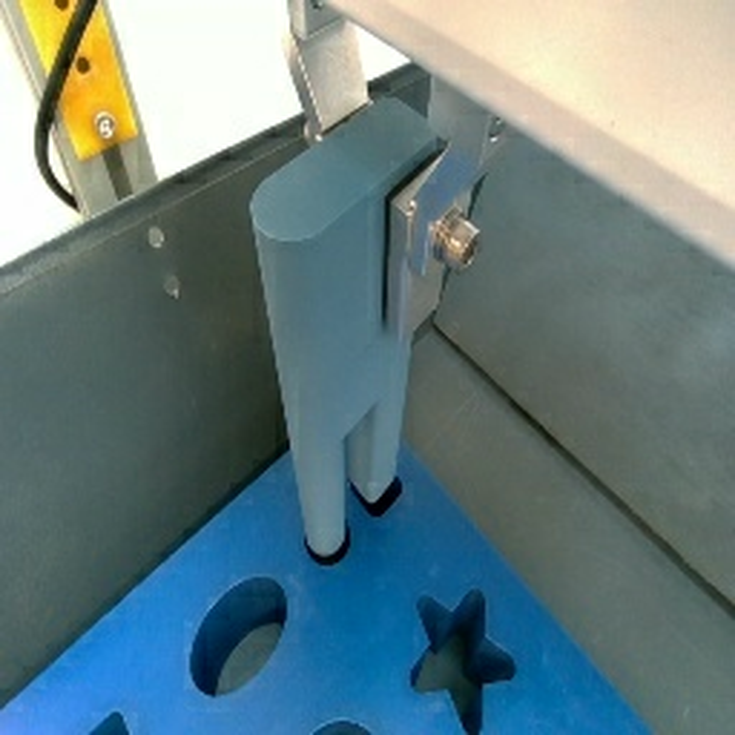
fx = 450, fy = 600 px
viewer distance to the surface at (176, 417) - 0.238 meters
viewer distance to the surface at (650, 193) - 0.061 meters
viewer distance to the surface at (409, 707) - 0.183 meters
